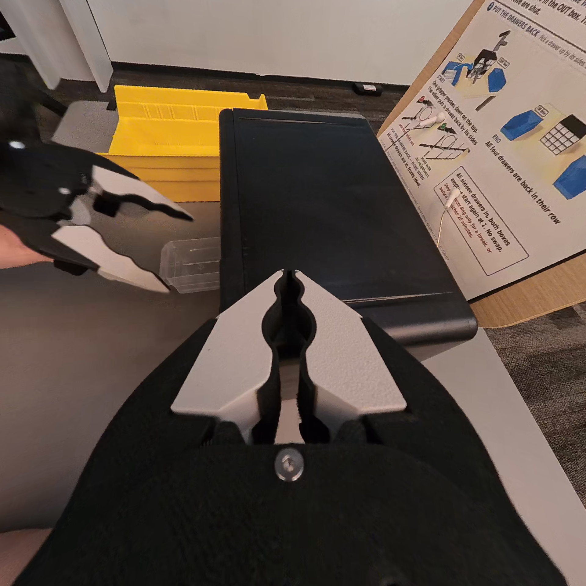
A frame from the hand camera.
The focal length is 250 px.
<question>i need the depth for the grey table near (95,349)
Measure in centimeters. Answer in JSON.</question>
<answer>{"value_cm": 32.2}</answer>
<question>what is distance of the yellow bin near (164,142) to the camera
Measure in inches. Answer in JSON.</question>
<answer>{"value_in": 21.4}</answer>
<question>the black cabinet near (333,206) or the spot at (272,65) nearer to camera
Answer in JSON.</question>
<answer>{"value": "black cabinet near (333,206)"}</answer>
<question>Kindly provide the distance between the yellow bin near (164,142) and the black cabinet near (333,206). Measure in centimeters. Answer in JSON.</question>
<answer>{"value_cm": 53.9}</answer>
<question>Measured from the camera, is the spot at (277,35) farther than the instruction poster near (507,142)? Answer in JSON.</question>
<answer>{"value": true}</answer>
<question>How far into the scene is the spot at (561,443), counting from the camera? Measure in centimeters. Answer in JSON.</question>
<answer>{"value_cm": 101.9}</answer>
